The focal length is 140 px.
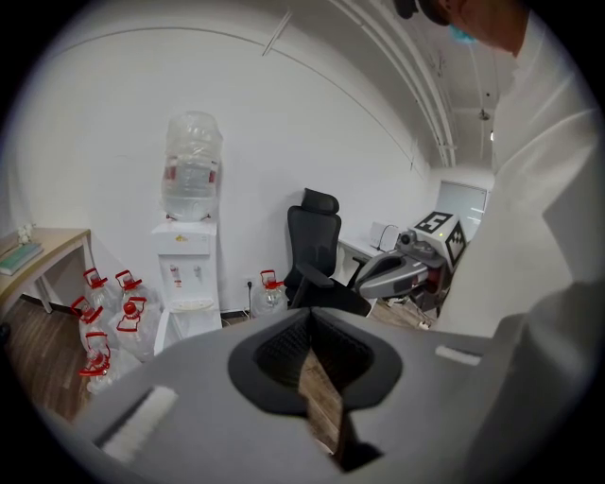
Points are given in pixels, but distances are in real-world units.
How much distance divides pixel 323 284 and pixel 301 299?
0.780ft

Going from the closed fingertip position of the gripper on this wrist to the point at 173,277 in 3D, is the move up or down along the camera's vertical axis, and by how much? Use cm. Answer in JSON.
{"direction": "down", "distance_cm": 13.2}

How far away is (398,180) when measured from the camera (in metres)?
1.794

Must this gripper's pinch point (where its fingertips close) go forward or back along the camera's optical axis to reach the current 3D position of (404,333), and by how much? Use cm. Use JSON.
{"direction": "back", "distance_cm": 5.5}

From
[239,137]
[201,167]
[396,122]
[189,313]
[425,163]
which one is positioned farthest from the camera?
[425,163]

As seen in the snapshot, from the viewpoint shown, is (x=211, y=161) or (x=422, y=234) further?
(x=211, y=161)

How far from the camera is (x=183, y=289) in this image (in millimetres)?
585

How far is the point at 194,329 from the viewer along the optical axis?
64.4 cm

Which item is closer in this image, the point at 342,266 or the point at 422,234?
the point at 422,234

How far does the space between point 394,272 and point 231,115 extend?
1.089m

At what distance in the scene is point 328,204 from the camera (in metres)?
1.117

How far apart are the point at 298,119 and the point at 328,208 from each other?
0.722m

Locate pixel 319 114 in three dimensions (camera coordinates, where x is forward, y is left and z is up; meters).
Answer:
(0.930, -0.131, 1.006)

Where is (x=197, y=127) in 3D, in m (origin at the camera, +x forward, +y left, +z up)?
(0.422, 0.449, 0.474)

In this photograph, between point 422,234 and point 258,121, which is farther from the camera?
point 258,121

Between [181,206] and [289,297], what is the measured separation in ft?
2.720

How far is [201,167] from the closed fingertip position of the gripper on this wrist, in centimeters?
70.1

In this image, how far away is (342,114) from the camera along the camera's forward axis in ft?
3.367

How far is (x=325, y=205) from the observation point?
3.623 feet

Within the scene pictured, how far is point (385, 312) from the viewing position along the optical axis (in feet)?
4.893

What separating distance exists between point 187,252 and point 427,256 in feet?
2.601

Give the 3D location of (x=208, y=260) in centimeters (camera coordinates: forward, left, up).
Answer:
(60.7, 45.7, -10.1)

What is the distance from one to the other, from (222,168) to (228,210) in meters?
0.259

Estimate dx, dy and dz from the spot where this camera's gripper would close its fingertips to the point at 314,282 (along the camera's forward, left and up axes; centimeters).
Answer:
(50.9, -3.9, -13.8)

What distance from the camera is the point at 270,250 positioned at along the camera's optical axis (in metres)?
1.084

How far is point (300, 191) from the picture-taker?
105.8 cm

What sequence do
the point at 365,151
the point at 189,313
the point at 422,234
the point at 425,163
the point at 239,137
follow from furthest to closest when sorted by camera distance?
the point at 425,163 → the point at 365,151 → the point at 239,137 → the point at 189,313 → the point at 422,234
